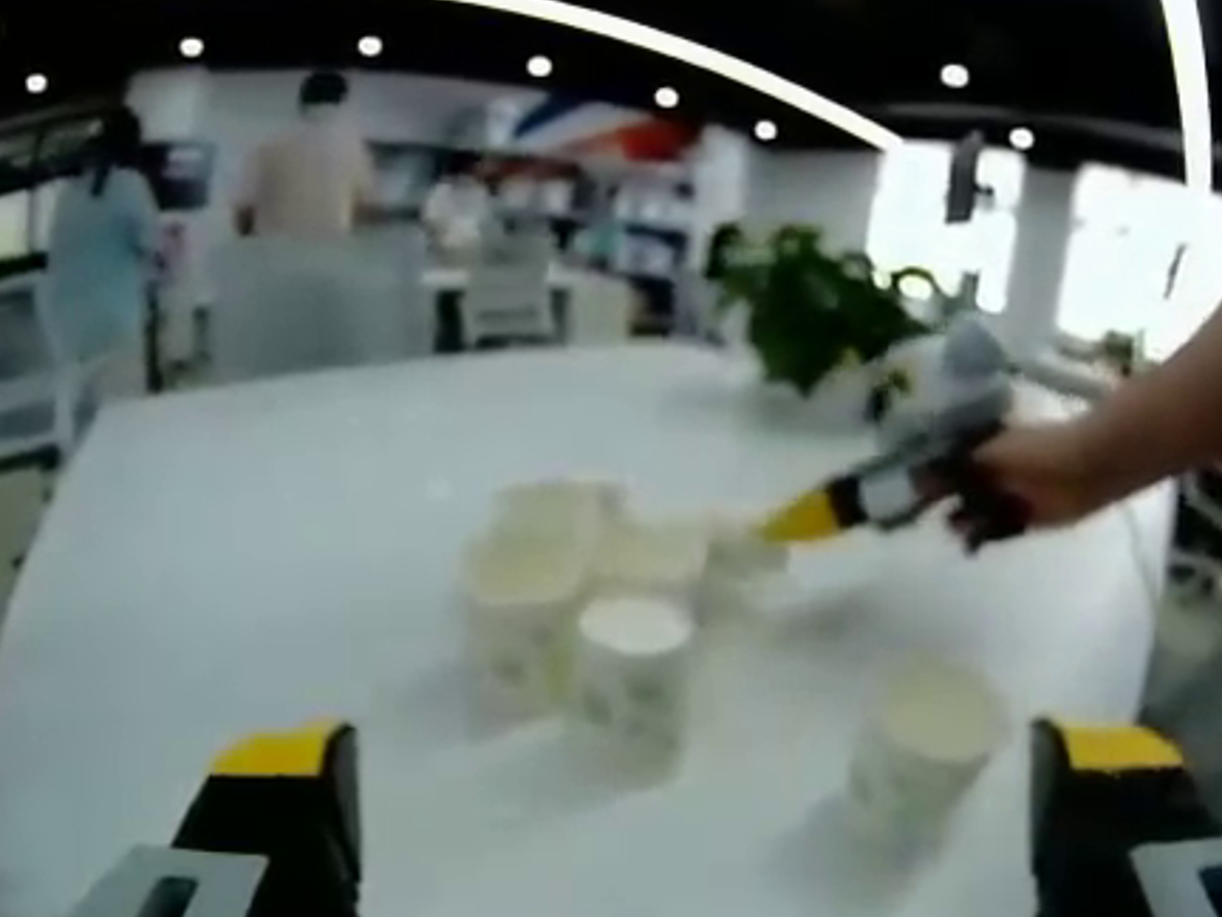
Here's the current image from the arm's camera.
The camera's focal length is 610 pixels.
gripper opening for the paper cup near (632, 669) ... 2.1 inches
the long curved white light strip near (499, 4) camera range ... 106.6 inches
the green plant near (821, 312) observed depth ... 32.2 inches
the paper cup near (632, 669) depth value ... 10.0 inches
